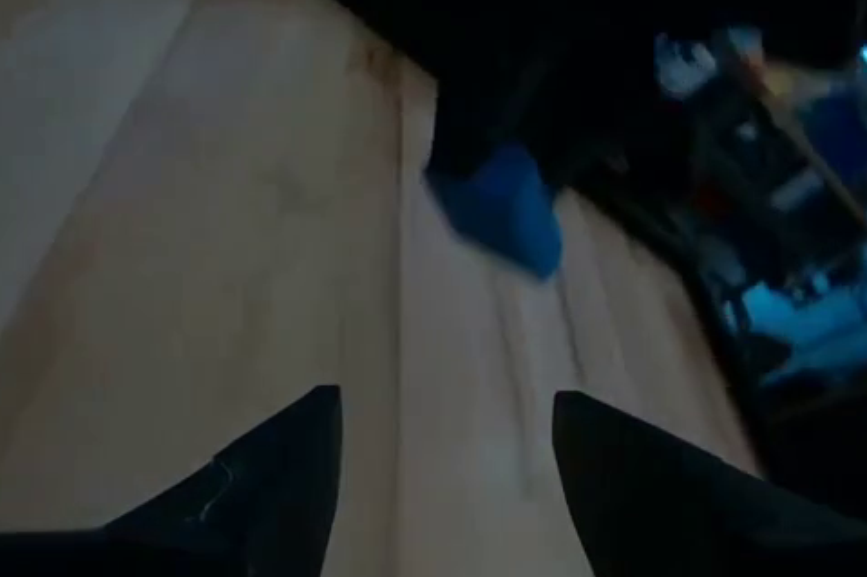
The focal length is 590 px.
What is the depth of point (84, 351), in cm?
17.3
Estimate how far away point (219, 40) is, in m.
0.305
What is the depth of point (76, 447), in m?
0.158
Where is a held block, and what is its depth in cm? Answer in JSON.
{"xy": [502, 205], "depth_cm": 16.1}
